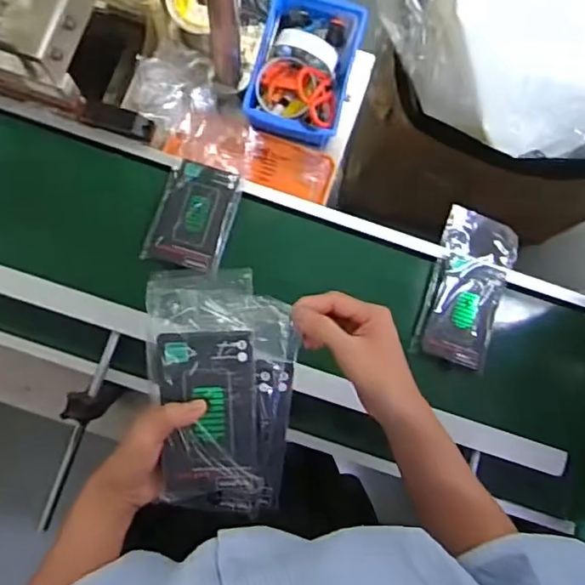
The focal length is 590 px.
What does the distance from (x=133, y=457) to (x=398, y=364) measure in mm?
228

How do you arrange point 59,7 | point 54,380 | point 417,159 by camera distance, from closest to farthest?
point 59,7 → point 54,380 → point 417,159

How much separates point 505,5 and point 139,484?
3.482ft

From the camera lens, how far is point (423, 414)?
0.483m

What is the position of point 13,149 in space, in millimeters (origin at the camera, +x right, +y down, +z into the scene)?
(-367, -188, 774)

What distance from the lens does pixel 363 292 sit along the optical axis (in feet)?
2.488

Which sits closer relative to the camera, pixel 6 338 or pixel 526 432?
pixel 6 338

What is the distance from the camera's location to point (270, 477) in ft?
1.688

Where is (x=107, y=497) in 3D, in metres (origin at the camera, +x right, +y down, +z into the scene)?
(-0.150, 0.166, 0.477)

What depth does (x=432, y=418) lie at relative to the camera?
49.2cm

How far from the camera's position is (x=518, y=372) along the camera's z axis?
3.002 feet

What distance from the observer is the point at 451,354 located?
2.346 feet

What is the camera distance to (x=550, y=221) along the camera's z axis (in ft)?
4.189

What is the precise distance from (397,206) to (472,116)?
221 millimetres

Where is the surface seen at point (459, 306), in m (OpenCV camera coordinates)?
(0.208, 0.017, 0.733)

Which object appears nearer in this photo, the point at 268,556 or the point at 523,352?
the point at 268,556

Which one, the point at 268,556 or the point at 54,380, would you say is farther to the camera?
the point at 54,380

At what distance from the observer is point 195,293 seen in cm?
49.8

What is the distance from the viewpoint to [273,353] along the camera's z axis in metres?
0.496

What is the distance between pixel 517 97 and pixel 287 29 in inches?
16.84

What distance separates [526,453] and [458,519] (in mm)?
230

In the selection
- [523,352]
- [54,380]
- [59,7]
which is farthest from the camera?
[523,352]

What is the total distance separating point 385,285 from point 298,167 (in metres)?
0.224
